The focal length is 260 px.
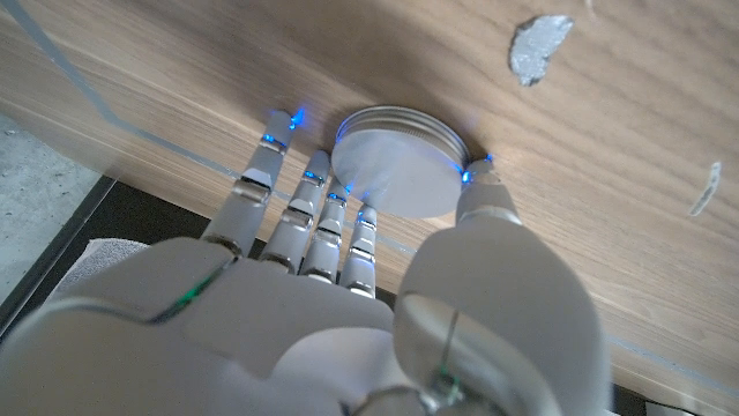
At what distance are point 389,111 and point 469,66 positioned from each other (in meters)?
0.03

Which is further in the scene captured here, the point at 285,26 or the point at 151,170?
the point at 151,170

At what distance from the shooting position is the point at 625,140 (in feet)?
0.30

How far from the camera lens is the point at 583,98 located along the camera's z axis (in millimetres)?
86

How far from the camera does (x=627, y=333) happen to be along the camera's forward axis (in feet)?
0.77

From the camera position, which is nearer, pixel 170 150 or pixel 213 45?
pixel 213 45

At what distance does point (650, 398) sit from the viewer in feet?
1.41

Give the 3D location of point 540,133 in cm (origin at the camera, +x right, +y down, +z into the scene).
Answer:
(7.0, -2.9, 10.1)

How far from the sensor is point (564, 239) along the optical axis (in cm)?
15.1

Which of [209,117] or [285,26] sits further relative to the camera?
[209,117]

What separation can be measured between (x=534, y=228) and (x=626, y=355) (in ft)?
0.90

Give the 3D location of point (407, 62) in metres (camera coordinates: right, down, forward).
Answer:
(0.016, -0.052, 0.094)

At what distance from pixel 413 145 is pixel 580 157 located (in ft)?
0.22

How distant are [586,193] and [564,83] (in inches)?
2.32

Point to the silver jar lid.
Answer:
[393,168]

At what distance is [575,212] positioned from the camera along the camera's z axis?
0.425 ft

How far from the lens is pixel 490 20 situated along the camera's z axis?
3.01 inches

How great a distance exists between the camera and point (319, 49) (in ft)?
0.33
